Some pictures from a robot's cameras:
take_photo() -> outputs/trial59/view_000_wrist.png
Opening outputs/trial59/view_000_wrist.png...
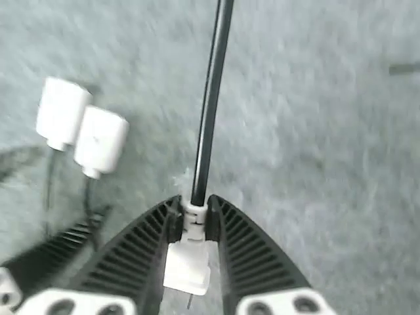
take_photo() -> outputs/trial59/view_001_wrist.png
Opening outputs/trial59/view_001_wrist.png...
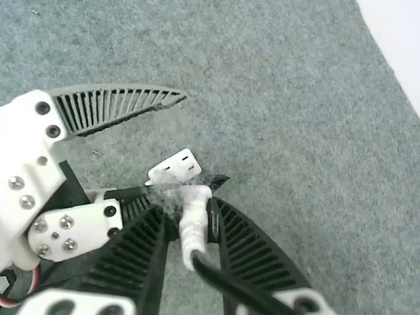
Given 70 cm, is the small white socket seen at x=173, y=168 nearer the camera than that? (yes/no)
yes
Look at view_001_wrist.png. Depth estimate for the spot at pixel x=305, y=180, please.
about 34.0 cm
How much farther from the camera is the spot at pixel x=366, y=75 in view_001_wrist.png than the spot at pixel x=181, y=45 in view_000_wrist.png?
10.9 cm
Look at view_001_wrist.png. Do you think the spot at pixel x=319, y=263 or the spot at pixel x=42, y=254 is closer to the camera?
the spot at pixel x=42, y=254
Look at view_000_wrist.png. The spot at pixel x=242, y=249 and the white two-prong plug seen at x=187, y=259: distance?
about 3.8 cm
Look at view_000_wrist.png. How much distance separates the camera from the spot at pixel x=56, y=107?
about 25.7 cm
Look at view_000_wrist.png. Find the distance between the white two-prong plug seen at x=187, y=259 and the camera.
about 12.7 cm
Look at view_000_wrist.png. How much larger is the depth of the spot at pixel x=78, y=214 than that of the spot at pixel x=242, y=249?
about 17.6 cm
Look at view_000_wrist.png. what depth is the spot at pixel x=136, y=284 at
about 8.2 cm
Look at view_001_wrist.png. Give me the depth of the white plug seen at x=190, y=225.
about 11.5 cm
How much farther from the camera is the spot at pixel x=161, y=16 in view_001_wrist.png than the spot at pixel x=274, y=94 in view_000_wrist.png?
7.5 cm
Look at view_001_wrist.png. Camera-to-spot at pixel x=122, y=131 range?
about 31.4 cm
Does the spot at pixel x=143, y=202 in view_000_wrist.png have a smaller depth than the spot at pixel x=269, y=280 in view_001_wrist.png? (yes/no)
no
